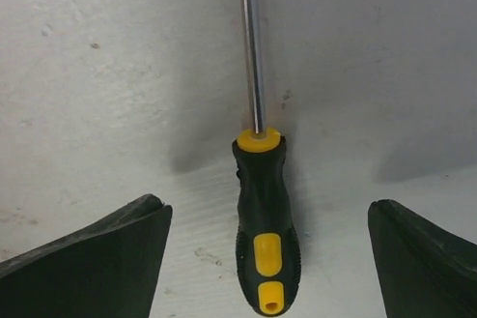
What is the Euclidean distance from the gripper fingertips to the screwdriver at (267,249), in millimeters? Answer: 19 millimeters
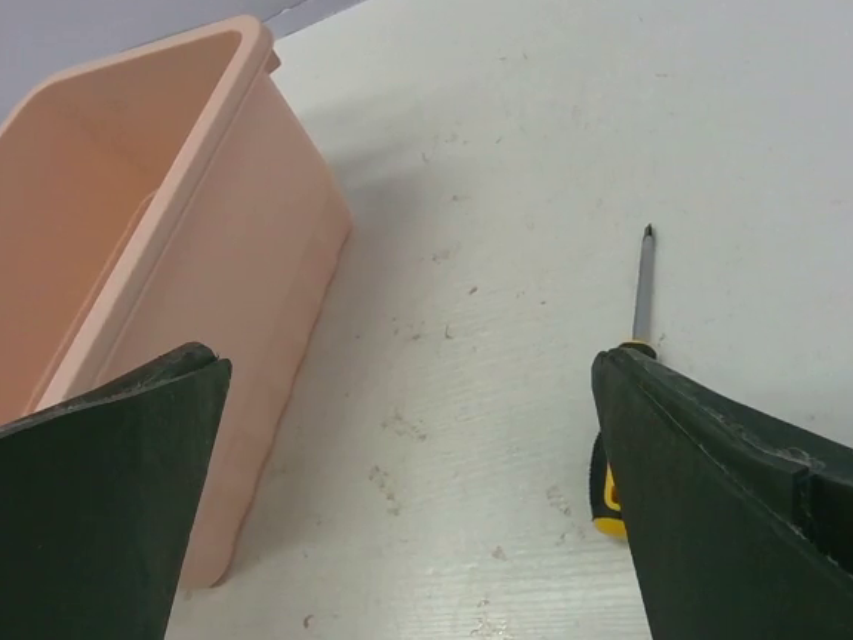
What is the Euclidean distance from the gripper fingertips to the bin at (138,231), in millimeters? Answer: 169 millimeters
